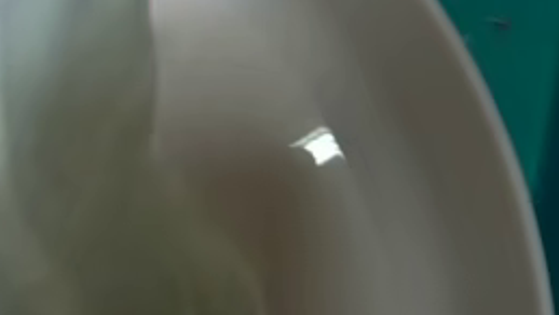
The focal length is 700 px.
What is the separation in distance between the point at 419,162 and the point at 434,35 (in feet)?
0.061

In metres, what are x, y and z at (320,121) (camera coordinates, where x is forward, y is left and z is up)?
(0.112, -0.006, 0.005)

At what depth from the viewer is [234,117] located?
11.4cm

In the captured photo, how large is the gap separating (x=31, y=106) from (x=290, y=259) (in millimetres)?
48

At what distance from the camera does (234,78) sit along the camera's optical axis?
113 millimetres

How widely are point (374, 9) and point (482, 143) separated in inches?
1.00

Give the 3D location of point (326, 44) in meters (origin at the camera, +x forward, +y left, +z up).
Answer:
(0.111, -0.007, 0.017)

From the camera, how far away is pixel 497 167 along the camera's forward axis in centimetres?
10.6

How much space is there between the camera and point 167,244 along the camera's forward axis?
112 millimetres

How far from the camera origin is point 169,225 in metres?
0.113

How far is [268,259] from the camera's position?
113mm

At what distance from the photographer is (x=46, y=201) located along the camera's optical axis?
109mm

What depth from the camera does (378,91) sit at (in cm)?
11.0

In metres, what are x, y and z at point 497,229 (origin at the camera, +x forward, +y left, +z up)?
(0.106, -0.032, -0.011)

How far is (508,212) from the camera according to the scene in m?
0.105

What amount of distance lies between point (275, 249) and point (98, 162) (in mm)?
32

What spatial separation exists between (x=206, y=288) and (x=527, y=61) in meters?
0.062

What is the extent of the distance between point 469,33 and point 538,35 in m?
0.011
